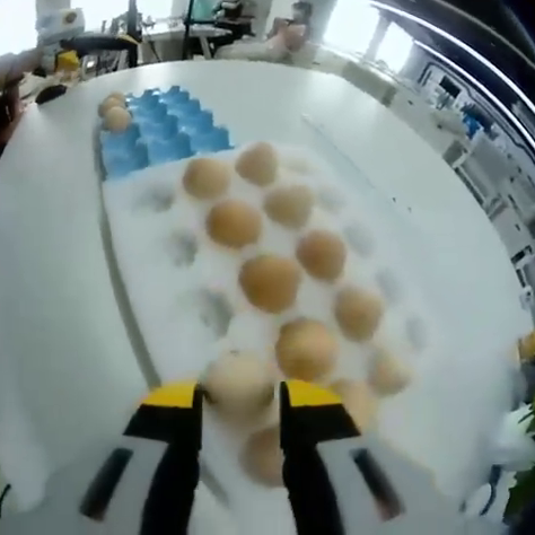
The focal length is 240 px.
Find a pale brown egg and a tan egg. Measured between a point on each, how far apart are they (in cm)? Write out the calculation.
Pale brown egg: at (234, 219), depth ≈ 16.7 cm
Tan egg: at (269, 278), depth ≈ 14.9 cm
Offset across the image ≈ 4.7 cm
Depth offset = 16.7 − 14.9 = 1.8 cm
Straight-line distance = √(offset across the image² + depth offset²) = √(4.7² + 1.8²) = 5.0 cm
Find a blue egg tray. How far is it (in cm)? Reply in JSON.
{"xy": [172, 129], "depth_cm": 23.7}
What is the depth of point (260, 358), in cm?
13.8
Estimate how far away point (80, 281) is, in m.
0.162
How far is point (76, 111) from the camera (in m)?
0.295
